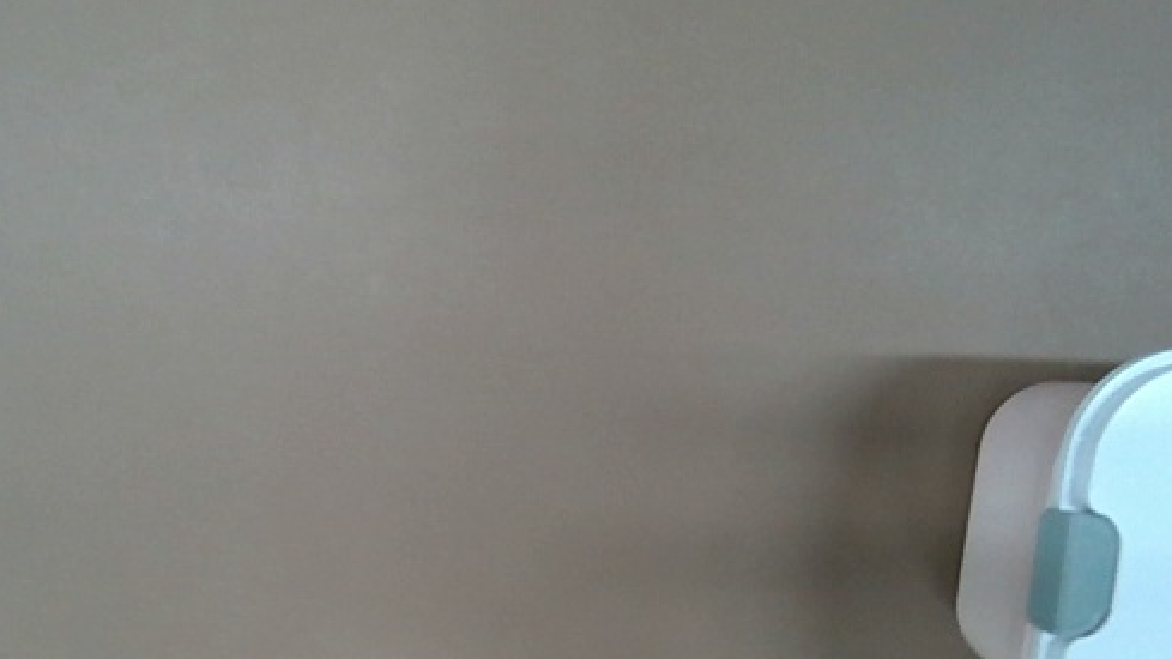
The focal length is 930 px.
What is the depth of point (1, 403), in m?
0.641
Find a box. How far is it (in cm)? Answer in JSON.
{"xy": [1142, 573], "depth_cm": 47.7}
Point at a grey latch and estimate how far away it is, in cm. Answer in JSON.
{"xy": [1074, 566], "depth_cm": 47.2}
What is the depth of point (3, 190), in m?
0.617
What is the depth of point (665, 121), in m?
0.596
